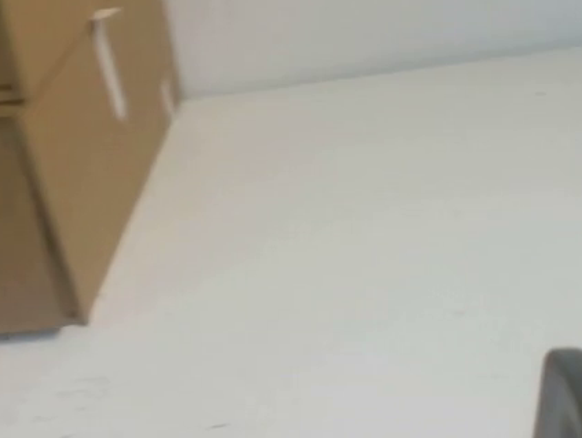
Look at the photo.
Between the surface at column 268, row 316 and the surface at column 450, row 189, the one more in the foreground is the surface at column 268, row 316.
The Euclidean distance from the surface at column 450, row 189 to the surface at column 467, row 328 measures 0.167 m.
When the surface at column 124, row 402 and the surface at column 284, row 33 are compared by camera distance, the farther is the surface at column 284, row 33.
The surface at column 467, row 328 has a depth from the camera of 0.464 m.
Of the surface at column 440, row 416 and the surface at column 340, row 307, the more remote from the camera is the surface at column 340, row 307.
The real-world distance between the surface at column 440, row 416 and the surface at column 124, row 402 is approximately 0.169 m.
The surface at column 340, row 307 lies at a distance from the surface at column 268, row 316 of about 0.044 m.
